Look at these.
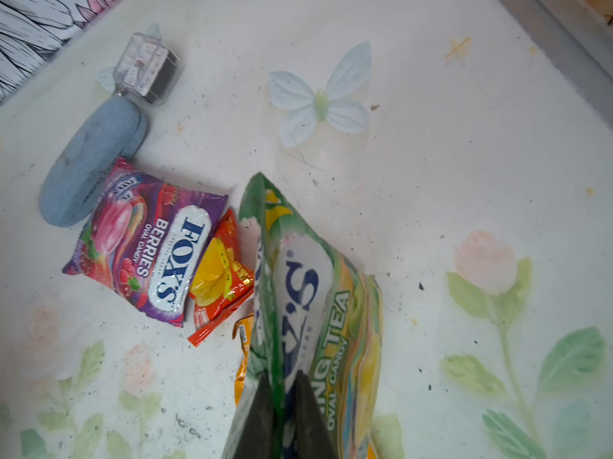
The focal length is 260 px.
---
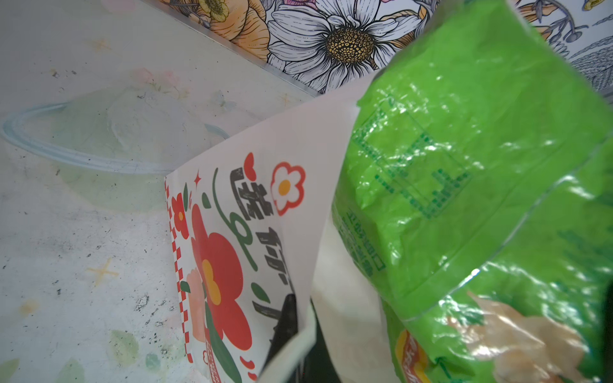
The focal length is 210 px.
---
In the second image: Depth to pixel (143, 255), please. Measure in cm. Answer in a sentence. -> Pixel (143, 255) appears at a camera distance of 29.6 cm.
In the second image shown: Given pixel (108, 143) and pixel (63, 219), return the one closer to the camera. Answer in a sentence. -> The nearer to the camera, of pixel (108, 143) and pixel (63, 219), is pixel (63, 219).
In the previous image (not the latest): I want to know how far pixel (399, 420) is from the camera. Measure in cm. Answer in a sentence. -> The estimated depth of pixel (399, 420) from the camera is 20.2 cm.
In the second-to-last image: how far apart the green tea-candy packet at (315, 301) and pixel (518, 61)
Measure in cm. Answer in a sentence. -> The straight-line distance between the green tea-candy packet at (315, 301) and pixel (518, 61) is 26.8 cm.
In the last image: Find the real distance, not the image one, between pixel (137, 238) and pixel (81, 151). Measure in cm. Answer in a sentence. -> Measured point to point, pixel (137, 238) and pixel (81, 151) are 13.4 cm apart.
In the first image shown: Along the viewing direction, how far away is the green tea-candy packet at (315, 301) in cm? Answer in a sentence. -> The z-distance from the camera to the green tea-candy packet at (315, 301) is 9.4 cm.
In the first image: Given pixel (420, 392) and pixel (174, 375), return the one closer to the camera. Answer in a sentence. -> Of the two, pixel (420, 392) and pixel (174, 375), the one nearest the camera is pixel (420, 392).
